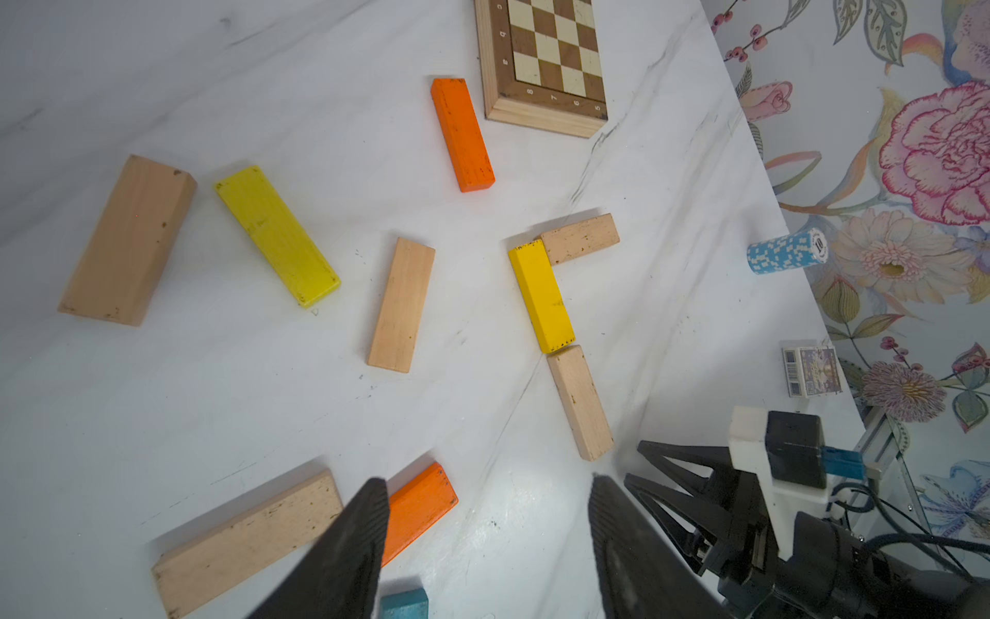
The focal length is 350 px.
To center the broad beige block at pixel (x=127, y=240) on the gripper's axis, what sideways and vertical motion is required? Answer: 0.201 metres left; 0.030 metres up
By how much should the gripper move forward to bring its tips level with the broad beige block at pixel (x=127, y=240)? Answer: 0.124 metres
